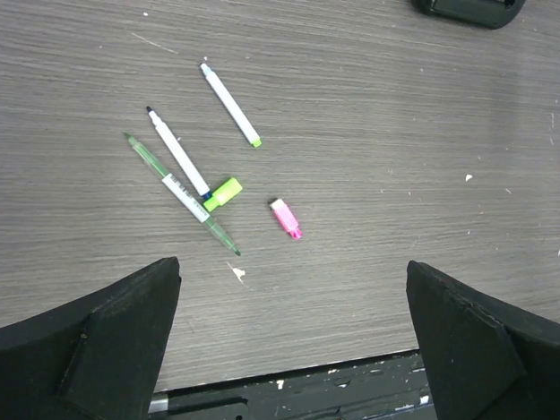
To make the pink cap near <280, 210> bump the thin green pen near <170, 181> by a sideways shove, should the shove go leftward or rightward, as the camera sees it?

Leftward.

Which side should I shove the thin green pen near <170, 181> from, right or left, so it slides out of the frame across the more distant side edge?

Left.

